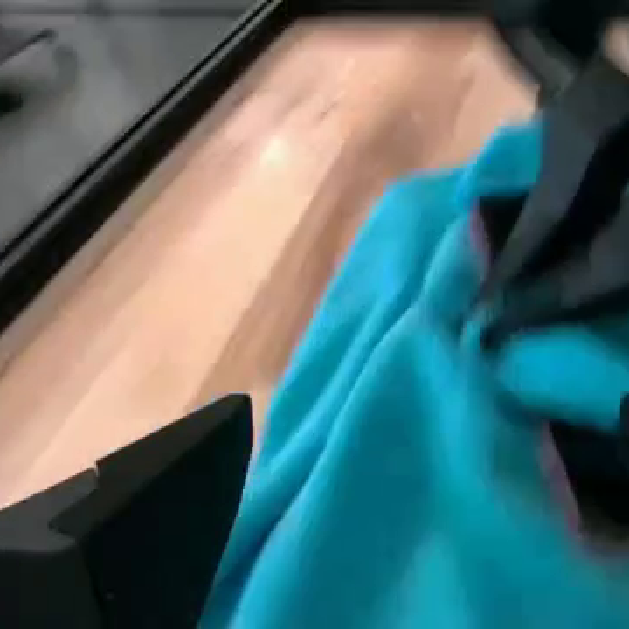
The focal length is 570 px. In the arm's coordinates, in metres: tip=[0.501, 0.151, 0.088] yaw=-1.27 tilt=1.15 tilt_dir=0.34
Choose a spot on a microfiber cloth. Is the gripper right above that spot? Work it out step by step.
Microfiber cloth: at (404, 530)
Spot straight below the gripper: (446, 571)
Gap right in the image ~ -0.012 m
Gap up in the image ~ 0.014 m
Image right, in the arm's axes = (cos(yaw), sin(yaw)) = (cos(-1.27), sin(-1.27)) = (0.296, -0.955)
Image up, in the arm's axes = (-sin(yaw), cos(yaw)) = (0.955, 0.296)
Move = gap right * image right + gap up * image up = -0.012 * (0.296, -0.955) + 0.014 * (0.955, 0.296) = (0.010, 0.016) m
New position = tip + move = (0.501, 0.151) + (0.010, 0.016) = (0.511, 0.167) m
Length of the move = sqrt(0.010**2 + 0.016**2) = 0.019 m
Lined up (within 0.02 m)? 0.019 < 0.02, so yes
